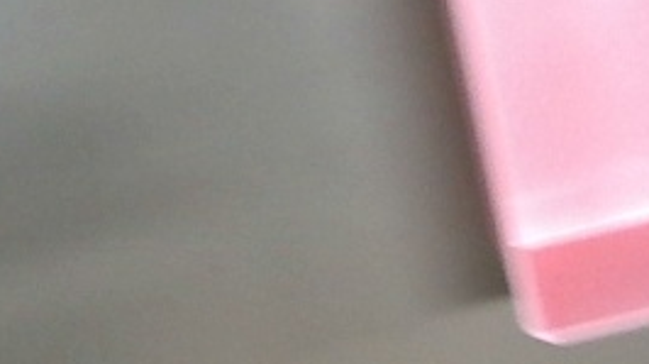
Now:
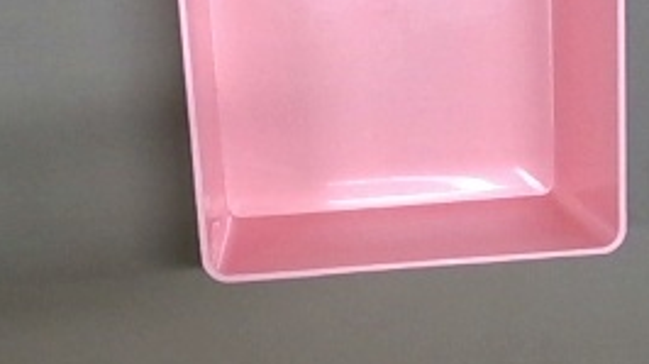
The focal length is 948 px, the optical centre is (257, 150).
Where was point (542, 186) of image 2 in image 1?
out of view
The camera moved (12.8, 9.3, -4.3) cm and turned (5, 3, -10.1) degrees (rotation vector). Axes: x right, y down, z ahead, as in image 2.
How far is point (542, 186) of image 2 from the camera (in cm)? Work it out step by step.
Same point in image 1: out of view, so can't triangulate
Depth ≈ 62.1 cm
